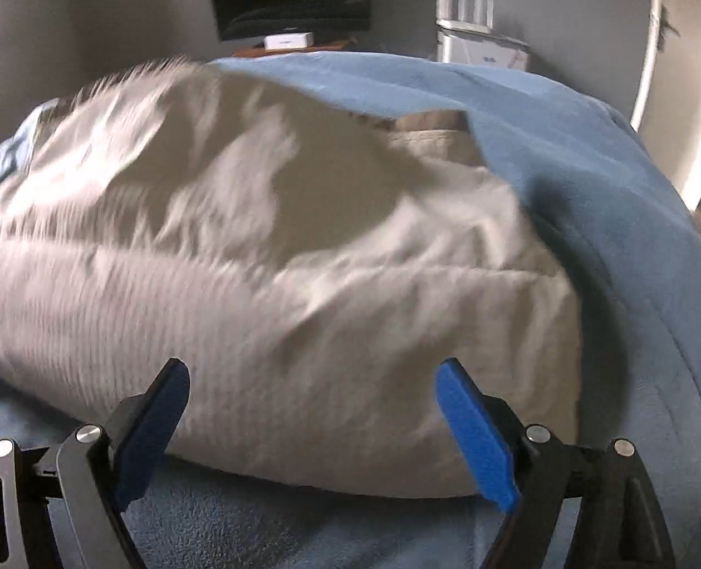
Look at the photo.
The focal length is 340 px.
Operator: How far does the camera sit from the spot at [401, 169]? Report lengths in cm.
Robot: 24.4 centimetres
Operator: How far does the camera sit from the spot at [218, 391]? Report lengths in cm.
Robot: 14.1 centimetres
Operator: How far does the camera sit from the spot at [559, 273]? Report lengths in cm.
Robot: 18.8 centimetres
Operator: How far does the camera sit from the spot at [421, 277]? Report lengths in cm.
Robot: 16.4 centimetres
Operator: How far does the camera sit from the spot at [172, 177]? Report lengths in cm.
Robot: 18.0 centimetres
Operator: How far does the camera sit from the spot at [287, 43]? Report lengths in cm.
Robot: 116.8 centimetres
